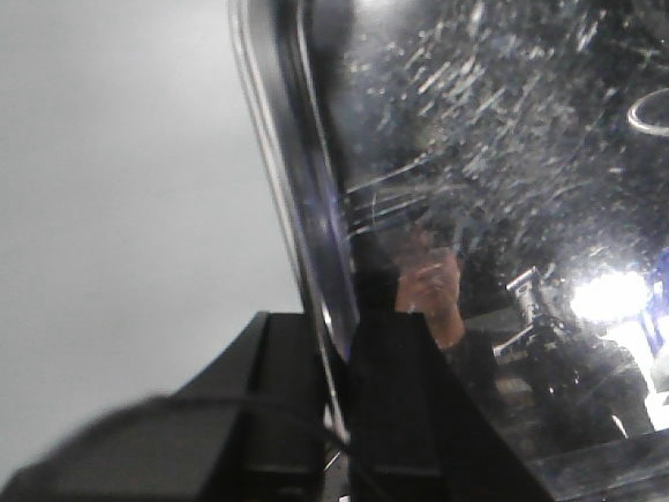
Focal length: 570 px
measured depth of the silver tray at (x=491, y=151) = 0.151 m
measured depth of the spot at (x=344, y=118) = 0.146 m
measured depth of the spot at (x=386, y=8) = 0.138 m
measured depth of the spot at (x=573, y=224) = 0.157 m
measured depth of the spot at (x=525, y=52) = 0.143 m
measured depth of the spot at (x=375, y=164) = 0.150 m
